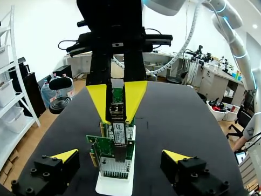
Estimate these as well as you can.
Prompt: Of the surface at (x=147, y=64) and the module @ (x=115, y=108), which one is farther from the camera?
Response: The surface at (x=147, y=64)

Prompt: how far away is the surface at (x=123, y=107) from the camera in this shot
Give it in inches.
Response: 4.2 inches

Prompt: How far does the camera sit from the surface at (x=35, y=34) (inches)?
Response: 53.5 inches

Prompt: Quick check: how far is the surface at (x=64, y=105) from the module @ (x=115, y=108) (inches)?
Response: 48.4 inches

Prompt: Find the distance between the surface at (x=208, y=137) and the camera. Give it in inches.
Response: 12.7 inches

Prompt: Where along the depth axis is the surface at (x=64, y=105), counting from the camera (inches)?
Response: 43.5 inches

